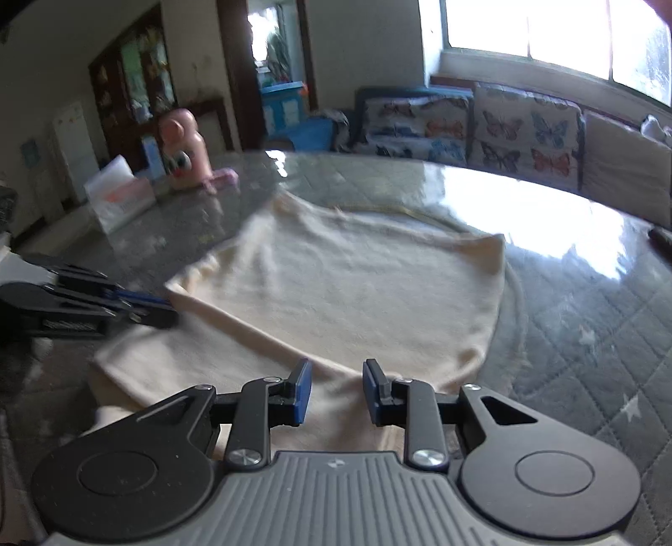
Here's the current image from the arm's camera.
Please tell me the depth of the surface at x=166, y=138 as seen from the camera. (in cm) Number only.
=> 46.4
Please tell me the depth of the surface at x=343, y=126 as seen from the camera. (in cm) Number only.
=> 161.2
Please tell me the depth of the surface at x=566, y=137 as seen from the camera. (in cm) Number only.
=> 113.5
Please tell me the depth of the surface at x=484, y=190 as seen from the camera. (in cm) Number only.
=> 42.2
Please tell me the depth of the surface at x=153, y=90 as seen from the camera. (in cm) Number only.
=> 262.6
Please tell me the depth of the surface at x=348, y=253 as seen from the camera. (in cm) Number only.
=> 32.5
